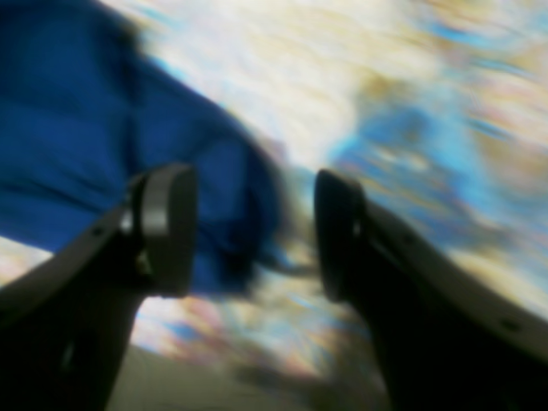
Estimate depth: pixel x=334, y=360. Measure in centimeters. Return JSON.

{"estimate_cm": 21.7}

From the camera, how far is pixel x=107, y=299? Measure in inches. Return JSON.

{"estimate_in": 2.9}

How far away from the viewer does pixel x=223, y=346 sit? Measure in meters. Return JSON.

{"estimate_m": 0.214}

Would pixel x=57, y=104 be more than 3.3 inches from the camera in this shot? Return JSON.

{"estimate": true}

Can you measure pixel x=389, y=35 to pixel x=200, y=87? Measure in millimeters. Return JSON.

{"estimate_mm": 110}

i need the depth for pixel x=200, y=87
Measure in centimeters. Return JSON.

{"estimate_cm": 18.1}

